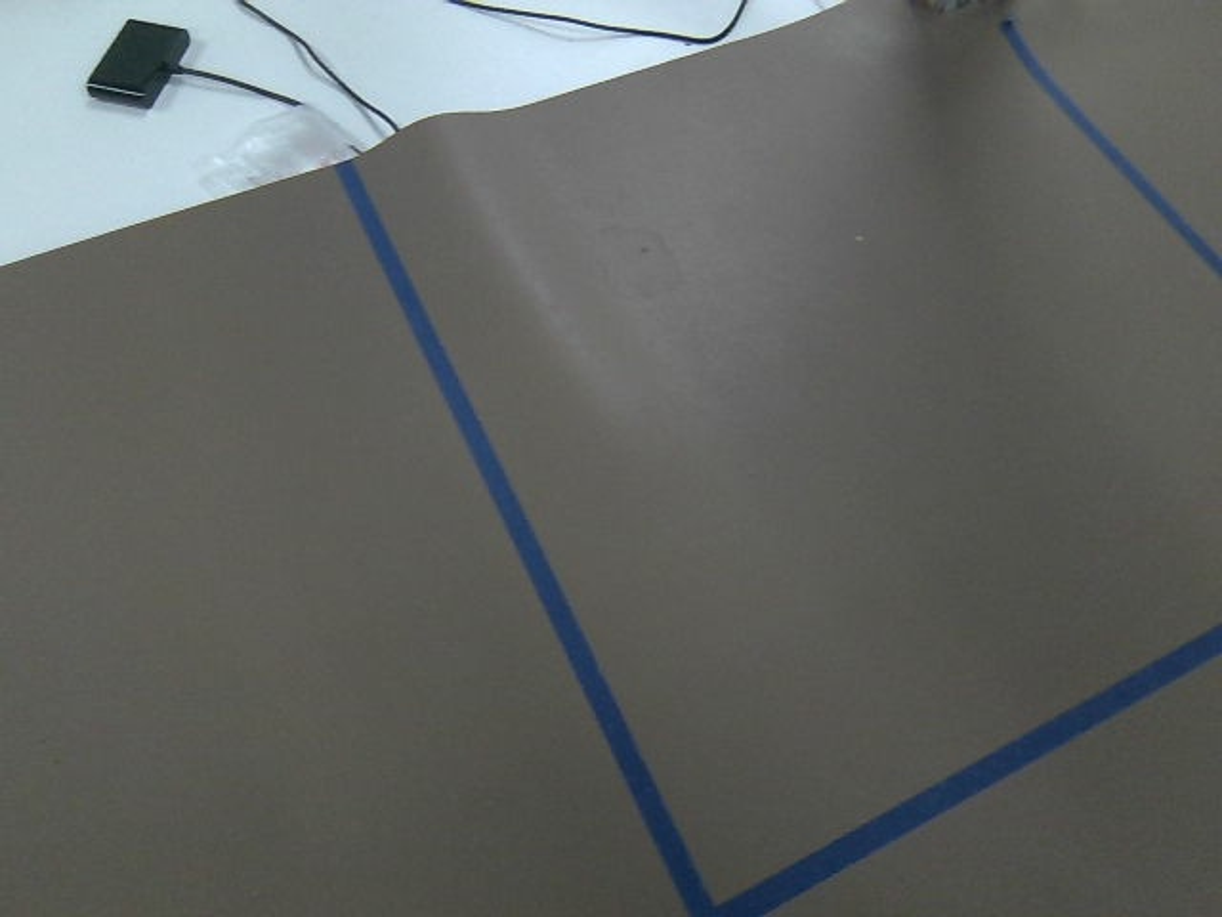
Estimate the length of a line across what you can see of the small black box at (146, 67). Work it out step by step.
Physical span: about 4.8 cm
Endpoints: (111, 46), (167, 80)
Span in the image = sqrt((167 - 111)^2 + (80 - 46)^2) = 66 px
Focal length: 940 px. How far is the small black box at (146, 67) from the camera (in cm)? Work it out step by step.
Depth = focal length * physical span / span in the image = 940 * 4.8 / 66 = 68.4 cm
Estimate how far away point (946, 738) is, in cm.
38.4
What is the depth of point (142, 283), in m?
0.461
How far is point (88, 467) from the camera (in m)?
0.417
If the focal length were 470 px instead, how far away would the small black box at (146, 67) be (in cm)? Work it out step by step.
Depth = focal length * physical span / span in the image = 470 * 4.8 / 66 = 34.2 cm
